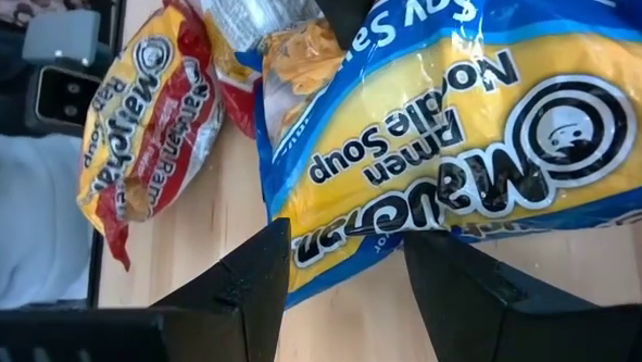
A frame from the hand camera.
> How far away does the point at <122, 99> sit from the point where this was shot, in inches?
6.8 in
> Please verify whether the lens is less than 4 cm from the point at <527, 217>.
no
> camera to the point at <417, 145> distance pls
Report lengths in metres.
0.090 m
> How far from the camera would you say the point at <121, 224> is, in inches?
6.3 in
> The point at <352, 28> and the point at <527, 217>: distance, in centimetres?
6.8 cm
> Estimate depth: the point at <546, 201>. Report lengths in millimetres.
77 mm
